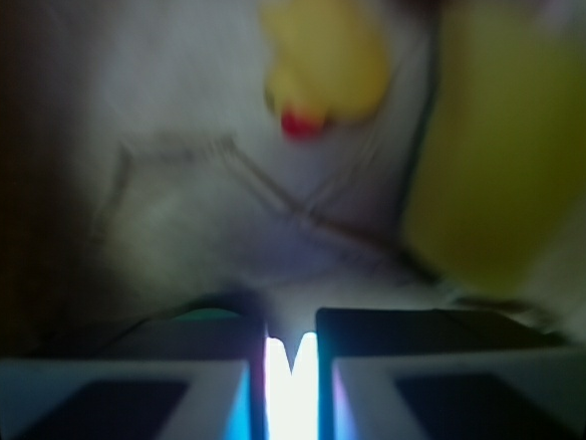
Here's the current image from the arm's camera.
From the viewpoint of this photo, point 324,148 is 4.1 in away.
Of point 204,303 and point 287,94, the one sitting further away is point 204,303.
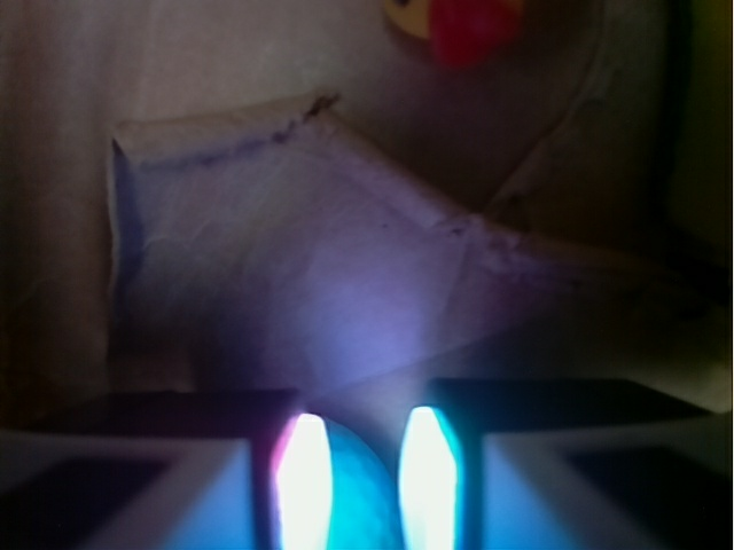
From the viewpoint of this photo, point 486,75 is 2.2 in away.
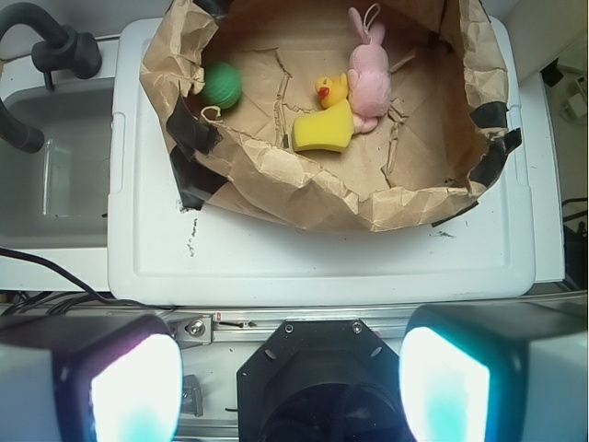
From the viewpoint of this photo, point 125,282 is 11.4 in away.
